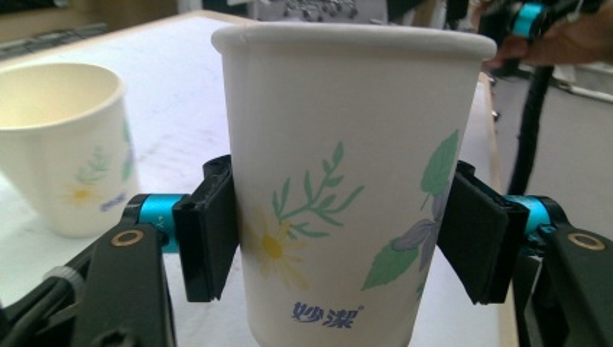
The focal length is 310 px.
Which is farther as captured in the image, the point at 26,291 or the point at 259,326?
the point at 26,291

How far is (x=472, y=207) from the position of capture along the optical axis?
0.246 feet

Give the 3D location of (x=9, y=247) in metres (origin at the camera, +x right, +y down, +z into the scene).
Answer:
(-0.166, 0.042, 0.175)

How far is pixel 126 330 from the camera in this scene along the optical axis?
0.147 feet

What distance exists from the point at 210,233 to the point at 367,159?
4.0 cm

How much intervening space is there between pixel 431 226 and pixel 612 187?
1673mm

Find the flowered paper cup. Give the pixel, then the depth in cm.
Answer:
(347, 190), 6.4 cm

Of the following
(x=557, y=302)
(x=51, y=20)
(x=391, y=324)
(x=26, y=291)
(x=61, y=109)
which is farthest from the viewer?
(x=51, y=20)

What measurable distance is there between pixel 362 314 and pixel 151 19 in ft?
9.037

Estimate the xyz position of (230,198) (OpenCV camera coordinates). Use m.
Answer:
(-0.020, 0.007, 0.082)

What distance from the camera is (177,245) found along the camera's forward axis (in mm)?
77

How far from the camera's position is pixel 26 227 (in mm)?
185

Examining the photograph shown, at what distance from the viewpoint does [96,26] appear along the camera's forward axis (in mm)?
2335

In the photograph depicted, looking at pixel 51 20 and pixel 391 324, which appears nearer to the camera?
pixel 391 324

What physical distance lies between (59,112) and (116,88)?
0.047 meters

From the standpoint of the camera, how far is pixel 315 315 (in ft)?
0.255

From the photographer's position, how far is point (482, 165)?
0.282 m

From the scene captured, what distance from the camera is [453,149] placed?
0.224ft
